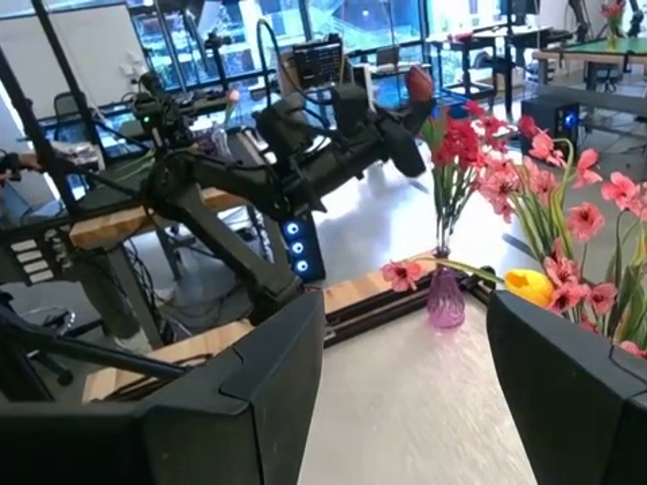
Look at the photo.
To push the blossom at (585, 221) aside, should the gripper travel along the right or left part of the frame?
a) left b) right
b) right
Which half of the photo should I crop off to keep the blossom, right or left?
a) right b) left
b) left
